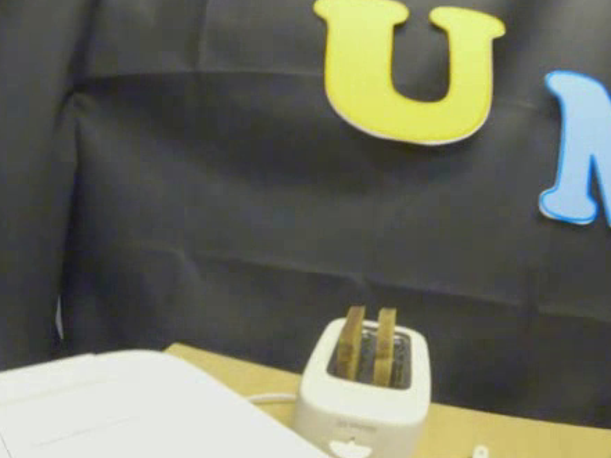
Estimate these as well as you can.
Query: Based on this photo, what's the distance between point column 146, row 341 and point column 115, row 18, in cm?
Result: roughly 81.0 cm
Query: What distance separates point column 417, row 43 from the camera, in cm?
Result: Somewhere near 70.3 cm.
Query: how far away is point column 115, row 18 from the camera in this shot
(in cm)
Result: Looks like 80.9 cm.
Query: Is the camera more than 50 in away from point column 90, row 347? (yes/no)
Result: no
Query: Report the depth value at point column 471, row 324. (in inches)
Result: I'd estimate 27.9 in.
